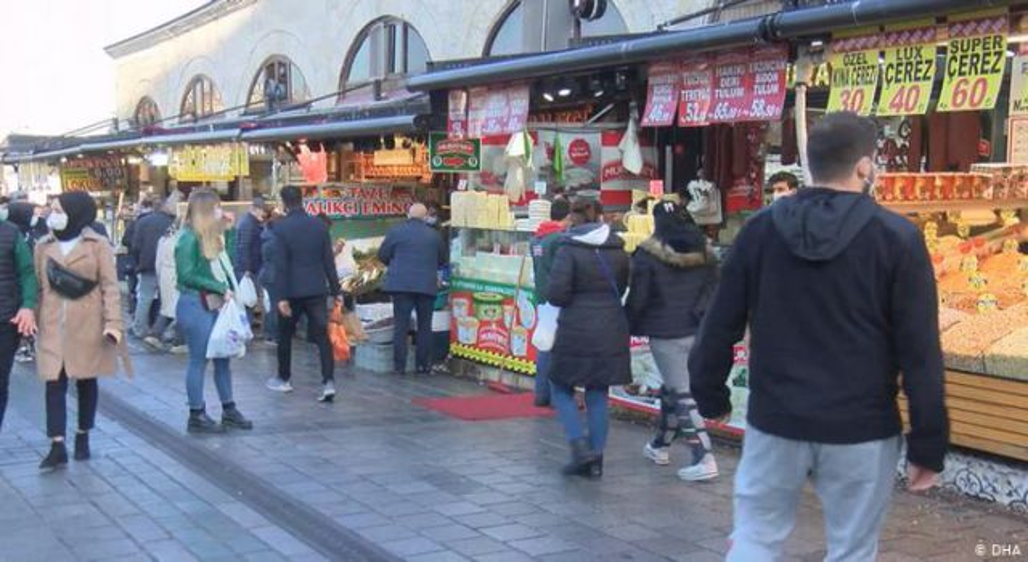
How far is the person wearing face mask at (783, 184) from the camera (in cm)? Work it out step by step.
Edges: (769, 188), (798, 178)
Actual size ~ 23.6 cm
Size in the image = sqrt((798 - 769)**2 + (188 - 178)**2) = 31 px
Focal length ~ 1110 px
Depth = focal length * actual size / size in the image = 1110 * 23.6 / 31 = 845.0 cm
